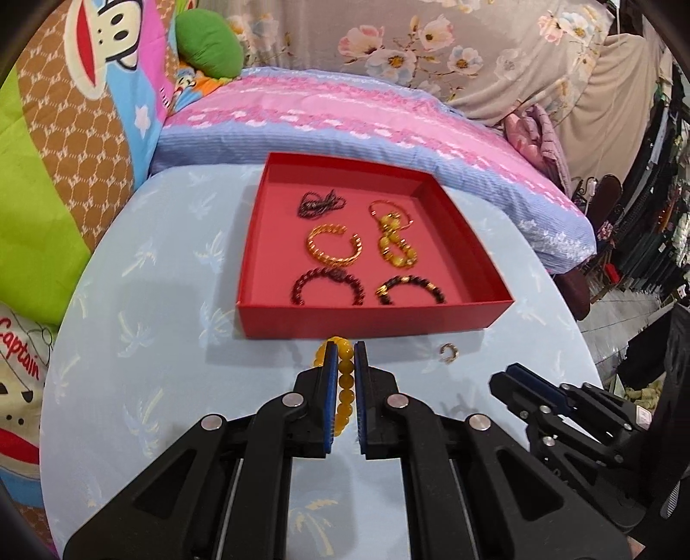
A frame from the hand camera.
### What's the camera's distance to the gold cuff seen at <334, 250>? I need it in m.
0.281

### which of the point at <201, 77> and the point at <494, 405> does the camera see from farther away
point at <201, 77>

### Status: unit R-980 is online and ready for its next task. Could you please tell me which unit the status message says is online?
R-980

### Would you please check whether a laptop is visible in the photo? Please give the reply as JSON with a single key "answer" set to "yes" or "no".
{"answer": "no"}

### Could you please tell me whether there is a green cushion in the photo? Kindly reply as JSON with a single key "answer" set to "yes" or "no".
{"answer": "yes"}

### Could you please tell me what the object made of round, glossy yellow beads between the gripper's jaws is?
A yellow beaded bracelet

